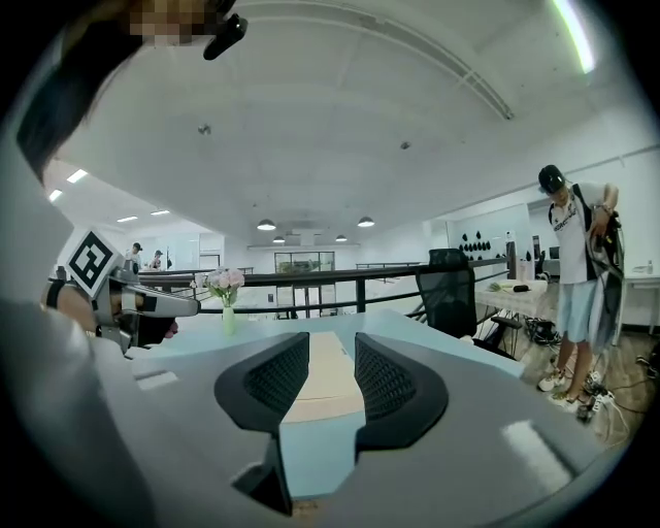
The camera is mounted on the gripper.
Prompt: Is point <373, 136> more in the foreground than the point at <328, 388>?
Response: No.

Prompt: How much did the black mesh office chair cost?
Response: The price of the chair cannot be determined from the photo.

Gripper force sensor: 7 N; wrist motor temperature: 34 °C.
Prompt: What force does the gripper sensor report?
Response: The gripper force sensor reports 7 N.

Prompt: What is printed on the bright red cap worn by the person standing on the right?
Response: The cap worn by the person on the right is black, not bright red.

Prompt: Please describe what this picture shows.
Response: The picture is a wide-angle view past two black gripper jaws toward a light-coloured table in a bright white room, with a vase of flowers, a black chair, railings and several people in the surroundings.

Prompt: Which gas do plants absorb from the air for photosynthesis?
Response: Carbon dioxide.

